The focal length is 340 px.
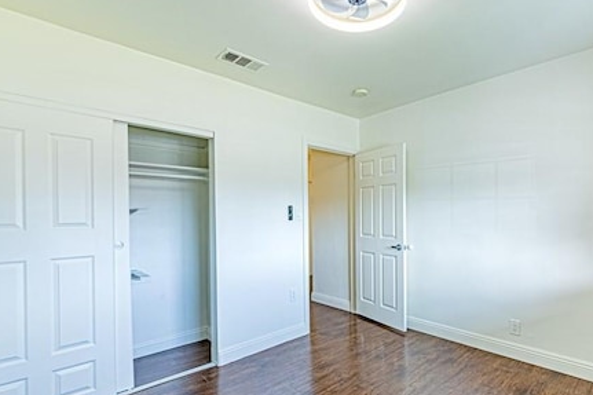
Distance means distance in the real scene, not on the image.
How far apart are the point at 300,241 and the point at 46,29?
2608mm

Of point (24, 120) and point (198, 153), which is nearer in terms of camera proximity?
point (24, 120)

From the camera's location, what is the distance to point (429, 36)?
93.1 inches

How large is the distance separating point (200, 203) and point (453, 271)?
2.78 m

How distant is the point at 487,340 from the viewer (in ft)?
9.73

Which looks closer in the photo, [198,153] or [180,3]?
[180,3]

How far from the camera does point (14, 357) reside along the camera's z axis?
2280 mm

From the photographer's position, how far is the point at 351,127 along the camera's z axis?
14.3 ft

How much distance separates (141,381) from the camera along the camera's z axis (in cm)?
281

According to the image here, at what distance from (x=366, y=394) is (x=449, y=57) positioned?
8.84 ft

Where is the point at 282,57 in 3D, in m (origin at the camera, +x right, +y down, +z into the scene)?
(-0.08, -1.10, 2.79)

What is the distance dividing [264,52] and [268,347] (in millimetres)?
2679

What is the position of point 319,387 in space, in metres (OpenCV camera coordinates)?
(0.20, 1.46, 2.54)

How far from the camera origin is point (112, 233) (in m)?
2.64

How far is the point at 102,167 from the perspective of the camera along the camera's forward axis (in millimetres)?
2623

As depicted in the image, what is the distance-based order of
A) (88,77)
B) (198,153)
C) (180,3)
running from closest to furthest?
(180,3) < (88,77) < (198,153)

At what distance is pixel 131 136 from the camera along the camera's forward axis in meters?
3.45

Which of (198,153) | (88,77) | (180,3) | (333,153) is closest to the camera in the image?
(180,3)

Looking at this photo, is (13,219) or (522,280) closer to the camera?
(13,219)

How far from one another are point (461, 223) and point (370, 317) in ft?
5.32

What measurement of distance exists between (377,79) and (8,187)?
9.29 feet

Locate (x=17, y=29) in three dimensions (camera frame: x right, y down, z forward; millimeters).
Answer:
(-1689, -1026, 2400)

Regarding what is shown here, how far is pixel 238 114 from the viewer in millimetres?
3347
